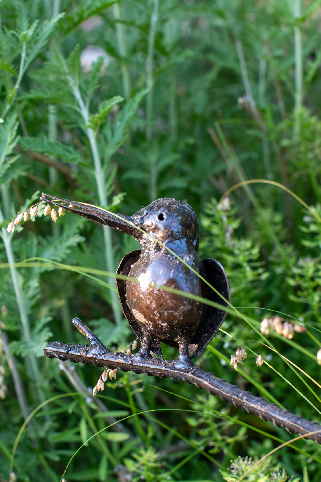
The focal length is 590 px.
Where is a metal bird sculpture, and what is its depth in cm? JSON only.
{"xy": [166, 272], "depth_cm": 43.3}
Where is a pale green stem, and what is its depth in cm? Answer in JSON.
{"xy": [101, 199], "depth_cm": 62.7}
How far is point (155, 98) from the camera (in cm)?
85.4
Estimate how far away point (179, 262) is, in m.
0.440
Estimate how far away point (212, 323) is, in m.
0.464
